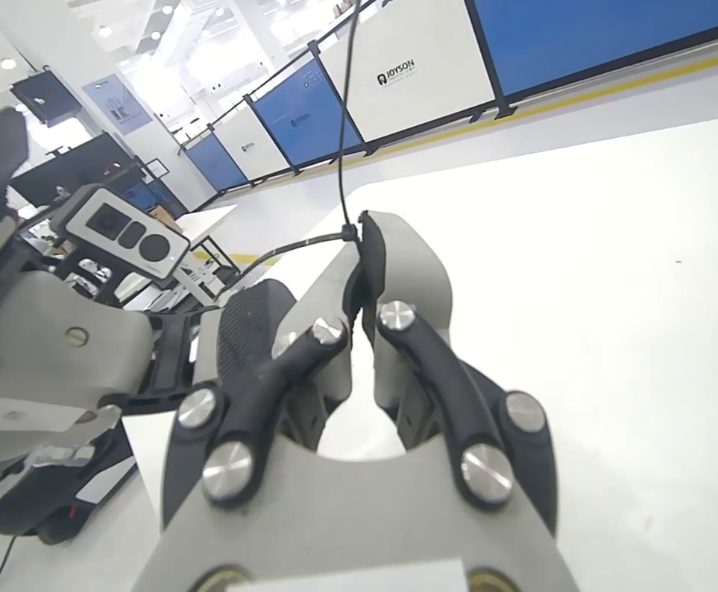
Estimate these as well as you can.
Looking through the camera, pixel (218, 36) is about 5.0 m away.
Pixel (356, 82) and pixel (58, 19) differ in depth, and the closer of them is pixel (356, 82).
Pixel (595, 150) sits 0.4 m from the camera.
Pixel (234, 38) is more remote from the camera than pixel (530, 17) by 3.5 m.
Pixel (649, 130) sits 1.3 m from the camera.
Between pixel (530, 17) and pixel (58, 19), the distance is 5.7 m.
